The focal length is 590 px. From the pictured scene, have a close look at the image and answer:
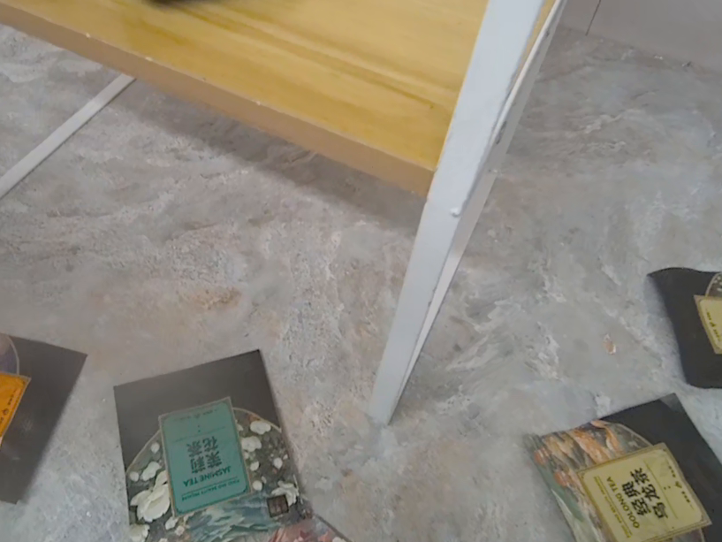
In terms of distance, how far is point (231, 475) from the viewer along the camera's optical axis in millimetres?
287

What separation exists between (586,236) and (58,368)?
331 millimetres

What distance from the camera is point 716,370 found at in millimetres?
351

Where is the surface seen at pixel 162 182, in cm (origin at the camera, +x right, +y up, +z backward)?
(-14.0, 5.7, -39.7)

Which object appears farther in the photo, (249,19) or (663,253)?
(663,253)

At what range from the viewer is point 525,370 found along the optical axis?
0.34 meters

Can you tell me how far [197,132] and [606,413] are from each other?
0.32 meters

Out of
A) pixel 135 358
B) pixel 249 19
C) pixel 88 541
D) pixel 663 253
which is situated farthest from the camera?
pixel 663 253

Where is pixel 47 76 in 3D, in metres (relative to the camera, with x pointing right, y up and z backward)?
(-0.258, 0.147, -0.454)

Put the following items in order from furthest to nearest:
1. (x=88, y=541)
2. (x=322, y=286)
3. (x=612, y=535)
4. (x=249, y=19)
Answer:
(x=322, y=286)
(x=612, y=535)
(x=88, y=541)
(x=249, y=19)

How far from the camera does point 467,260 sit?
15.02 inches

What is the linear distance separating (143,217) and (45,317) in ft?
0.28

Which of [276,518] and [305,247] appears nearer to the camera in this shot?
[276,518]

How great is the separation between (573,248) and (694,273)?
0.234 feet

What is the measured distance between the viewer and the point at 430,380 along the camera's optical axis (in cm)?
33.1

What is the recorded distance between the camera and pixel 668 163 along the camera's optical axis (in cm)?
45.4

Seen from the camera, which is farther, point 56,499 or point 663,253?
point 663,253

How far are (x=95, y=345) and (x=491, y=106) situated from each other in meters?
0.26

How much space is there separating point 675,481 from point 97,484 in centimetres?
28.1

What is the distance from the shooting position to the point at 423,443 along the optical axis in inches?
12.22

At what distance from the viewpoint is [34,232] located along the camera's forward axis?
0.36 metres

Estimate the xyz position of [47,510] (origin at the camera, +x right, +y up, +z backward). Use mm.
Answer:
(-149, -105, -271)

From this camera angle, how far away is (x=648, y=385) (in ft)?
1.13
